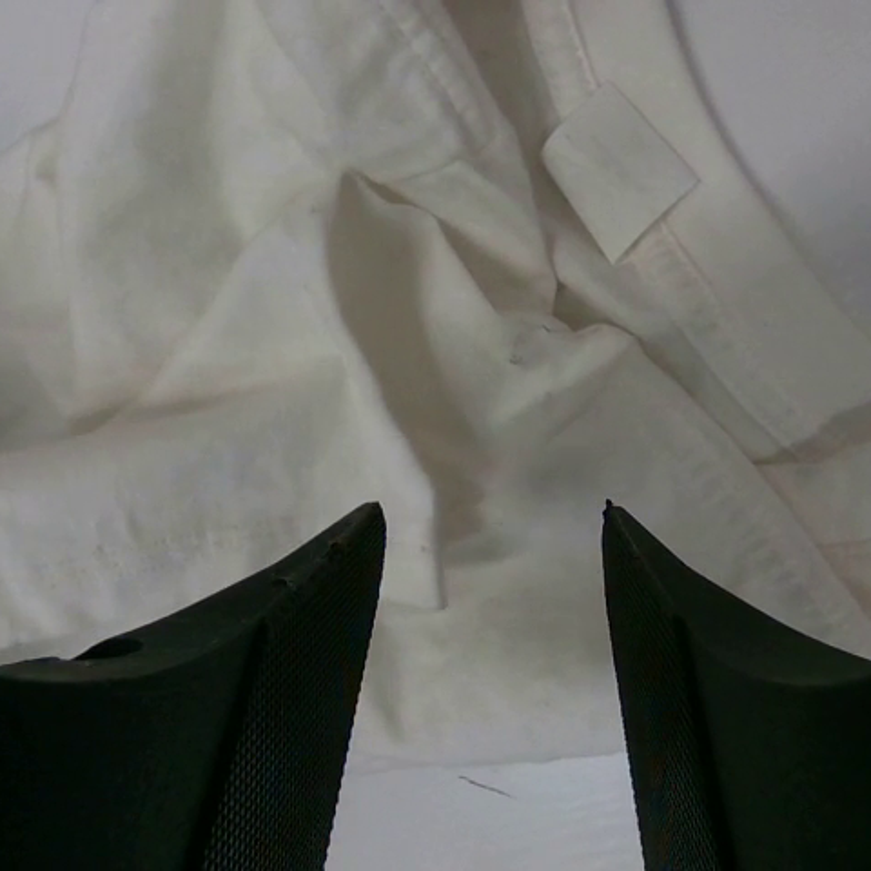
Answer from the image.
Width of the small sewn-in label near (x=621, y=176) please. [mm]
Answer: 31 millimeters
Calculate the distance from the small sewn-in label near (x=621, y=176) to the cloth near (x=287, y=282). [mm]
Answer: 81 millimeters
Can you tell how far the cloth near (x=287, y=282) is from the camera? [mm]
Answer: 168 millimeters
